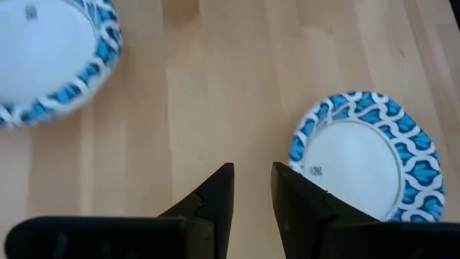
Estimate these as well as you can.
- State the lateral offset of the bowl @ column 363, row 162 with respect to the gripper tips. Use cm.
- Right 15.5 centimeters.
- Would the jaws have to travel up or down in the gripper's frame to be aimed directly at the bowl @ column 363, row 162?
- Down.
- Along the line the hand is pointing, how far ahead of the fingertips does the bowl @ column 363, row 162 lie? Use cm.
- ~16.6 centimeters.
